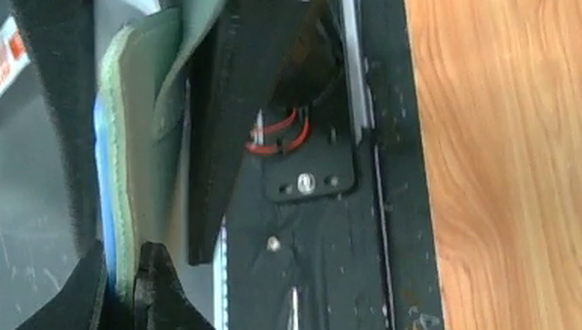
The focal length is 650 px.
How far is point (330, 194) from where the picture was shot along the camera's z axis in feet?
1.598

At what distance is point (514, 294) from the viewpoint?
42.6cm

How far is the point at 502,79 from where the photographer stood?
47.3 cm

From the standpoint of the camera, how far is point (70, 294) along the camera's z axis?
0.332 ft

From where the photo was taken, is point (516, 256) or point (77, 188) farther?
point (516, 256)

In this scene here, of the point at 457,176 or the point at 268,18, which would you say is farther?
the point at 457,176

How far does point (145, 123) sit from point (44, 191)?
525 millimetres

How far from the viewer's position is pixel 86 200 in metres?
0.144

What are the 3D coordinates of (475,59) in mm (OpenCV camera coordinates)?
(124, -73, 485)

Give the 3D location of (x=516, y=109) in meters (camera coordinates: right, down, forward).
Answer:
(0.143, -0.036, 0.463)

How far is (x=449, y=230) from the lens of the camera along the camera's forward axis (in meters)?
0.453

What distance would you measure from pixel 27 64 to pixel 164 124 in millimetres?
610

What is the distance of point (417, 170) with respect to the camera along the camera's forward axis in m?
0.486

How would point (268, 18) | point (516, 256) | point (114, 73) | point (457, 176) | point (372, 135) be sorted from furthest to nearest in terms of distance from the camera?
point (372, 135), point (457, 176), point (516, 256), point (268, 18), point (114, 73)

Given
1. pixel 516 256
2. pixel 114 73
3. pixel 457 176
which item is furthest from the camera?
pixel 457 176

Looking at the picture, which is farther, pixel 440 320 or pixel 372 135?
pixel 372 135

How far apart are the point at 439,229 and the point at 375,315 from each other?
71 millimetres

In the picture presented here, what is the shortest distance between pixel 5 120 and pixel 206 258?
0.578 metres

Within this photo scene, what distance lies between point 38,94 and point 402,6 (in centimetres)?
37.2

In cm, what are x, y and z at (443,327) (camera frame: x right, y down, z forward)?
(9.4, 10.4, 44.1)

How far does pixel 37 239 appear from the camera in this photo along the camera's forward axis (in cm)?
58.8

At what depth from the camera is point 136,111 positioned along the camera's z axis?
0.116 m
